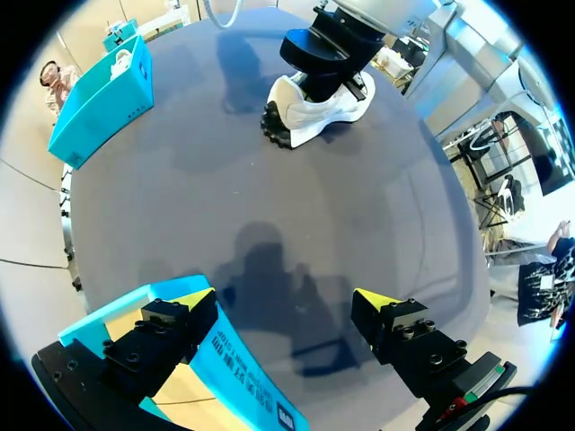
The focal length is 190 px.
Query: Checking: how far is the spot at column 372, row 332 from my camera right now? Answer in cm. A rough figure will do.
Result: about 8 cm
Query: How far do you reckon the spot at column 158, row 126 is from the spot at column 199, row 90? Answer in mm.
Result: about 126 mm
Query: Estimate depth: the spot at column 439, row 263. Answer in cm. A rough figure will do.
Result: about 30 cm
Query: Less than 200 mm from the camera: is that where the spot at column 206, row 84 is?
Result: no
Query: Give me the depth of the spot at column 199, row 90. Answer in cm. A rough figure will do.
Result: about 33 cm
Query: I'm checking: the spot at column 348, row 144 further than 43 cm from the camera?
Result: no
